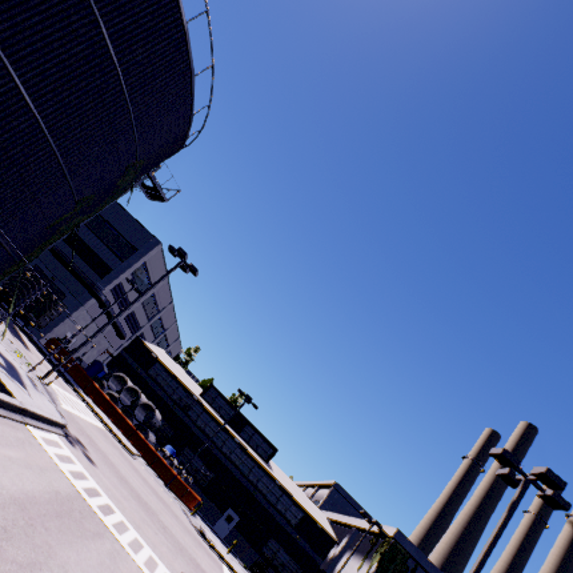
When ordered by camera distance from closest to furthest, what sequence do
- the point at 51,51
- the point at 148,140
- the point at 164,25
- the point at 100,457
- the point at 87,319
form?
the point at 51,51 < the point at 164,25 < the point at 148,140 < the point at 100,457 < the point at 87,319

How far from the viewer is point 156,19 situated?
1352 cm

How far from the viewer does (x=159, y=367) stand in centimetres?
4736

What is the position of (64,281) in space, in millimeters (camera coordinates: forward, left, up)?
(39701, 22078, 436)

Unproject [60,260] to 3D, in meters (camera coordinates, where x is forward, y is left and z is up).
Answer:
(39.21, 22.23, 2.52)

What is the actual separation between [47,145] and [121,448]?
78.7ft

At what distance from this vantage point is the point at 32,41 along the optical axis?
10998mm

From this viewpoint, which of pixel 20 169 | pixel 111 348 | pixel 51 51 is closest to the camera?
pixel 51 51

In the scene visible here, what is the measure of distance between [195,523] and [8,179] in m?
29.3

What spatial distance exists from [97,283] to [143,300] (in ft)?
30.9

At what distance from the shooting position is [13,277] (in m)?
33.7

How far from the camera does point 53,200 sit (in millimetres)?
14583

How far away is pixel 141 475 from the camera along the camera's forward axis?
1096 inches

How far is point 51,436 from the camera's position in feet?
45.7

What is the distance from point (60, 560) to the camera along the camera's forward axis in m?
7.34

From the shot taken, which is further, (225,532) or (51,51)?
(225,532)

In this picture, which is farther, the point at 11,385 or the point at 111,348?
the point at 111,348

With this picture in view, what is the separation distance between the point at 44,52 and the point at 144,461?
33.1m

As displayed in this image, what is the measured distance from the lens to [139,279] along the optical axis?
149ft

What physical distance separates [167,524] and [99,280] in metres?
26.3

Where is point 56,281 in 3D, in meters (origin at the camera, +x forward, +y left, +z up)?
(39.57, 22.85, 0.43)

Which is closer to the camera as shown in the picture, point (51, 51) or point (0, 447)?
point (0, 447)

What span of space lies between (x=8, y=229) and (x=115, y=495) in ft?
34.7
